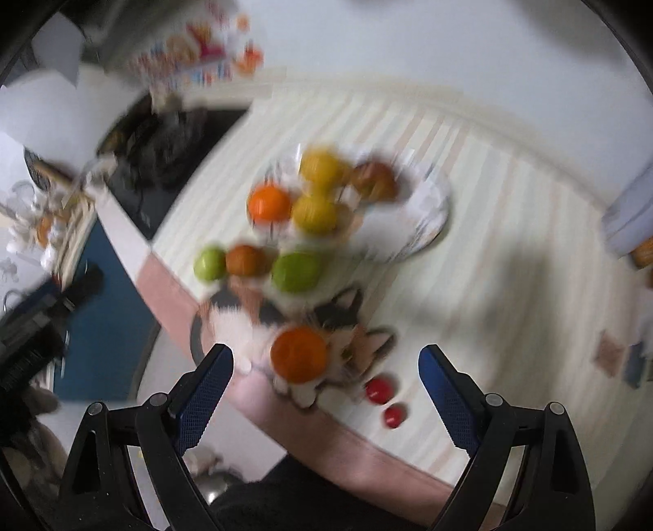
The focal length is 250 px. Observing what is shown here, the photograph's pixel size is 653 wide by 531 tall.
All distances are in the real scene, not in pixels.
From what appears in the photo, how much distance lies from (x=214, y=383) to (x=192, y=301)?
1.107ft

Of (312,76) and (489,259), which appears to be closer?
(489,259)

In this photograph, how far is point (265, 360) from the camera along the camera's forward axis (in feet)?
1.036

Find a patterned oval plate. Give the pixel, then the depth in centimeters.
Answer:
[429, 213], 29.0 centimeters

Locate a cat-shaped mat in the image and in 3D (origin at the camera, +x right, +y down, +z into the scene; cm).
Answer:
(339, 323), at (1.7, 5.4, 30.3)

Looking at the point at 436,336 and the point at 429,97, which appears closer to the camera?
the point at 436,336

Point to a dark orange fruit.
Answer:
[245,260]

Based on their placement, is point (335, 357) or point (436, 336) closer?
point (436, 336)

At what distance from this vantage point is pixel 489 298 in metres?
0.257

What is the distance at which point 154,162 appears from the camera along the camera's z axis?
0.521 metres

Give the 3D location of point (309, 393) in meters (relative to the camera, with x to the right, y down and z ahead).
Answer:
(-0.019, 0.142, 0.289)

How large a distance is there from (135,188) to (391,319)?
0.775 m

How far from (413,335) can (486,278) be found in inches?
4.57

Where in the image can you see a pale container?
[631,221]

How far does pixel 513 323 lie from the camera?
23.9 cm

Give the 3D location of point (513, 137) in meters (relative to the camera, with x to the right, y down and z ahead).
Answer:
(0.299, -0.224, 0.269)

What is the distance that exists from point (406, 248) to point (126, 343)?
1628 mm

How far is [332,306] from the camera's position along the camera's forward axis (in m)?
0.311

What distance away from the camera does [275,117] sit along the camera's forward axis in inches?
17.77

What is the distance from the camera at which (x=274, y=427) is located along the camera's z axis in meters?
0.288

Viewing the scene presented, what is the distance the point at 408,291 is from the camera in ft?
0.948
